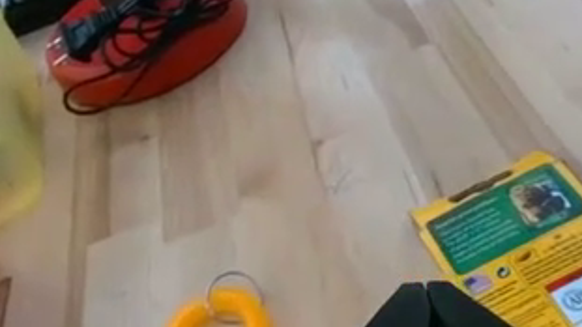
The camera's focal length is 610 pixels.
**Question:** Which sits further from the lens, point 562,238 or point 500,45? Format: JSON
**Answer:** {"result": "point 500,45"}

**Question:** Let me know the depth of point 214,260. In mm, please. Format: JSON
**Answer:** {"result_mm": 304}

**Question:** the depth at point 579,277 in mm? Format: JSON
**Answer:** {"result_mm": 219}

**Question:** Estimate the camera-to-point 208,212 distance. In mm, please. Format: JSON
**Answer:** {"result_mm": 330}

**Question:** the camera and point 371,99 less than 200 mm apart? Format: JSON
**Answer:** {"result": false}

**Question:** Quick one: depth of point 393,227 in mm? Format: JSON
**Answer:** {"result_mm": 280}

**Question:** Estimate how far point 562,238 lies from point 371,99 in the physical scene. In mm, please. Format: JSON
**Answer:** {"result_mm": 149}

